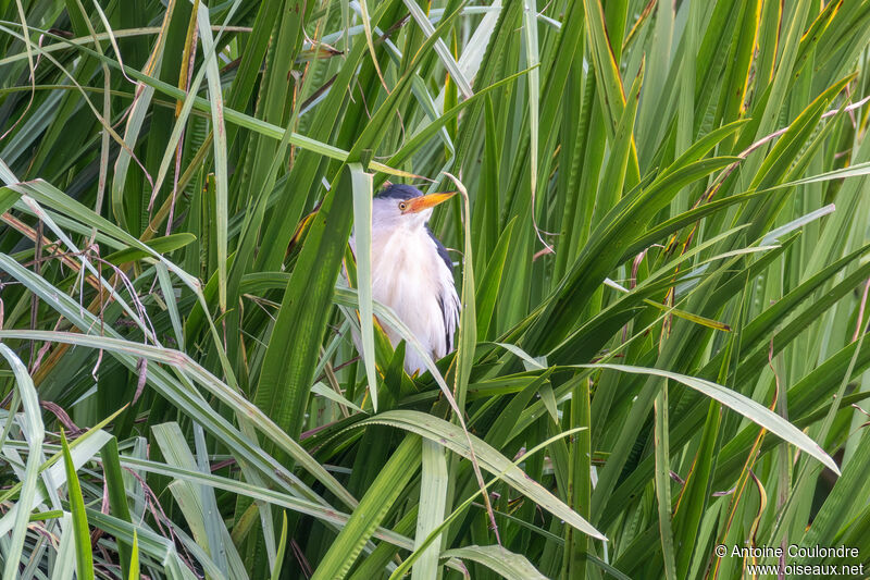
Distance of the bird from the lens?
1174 millimeters
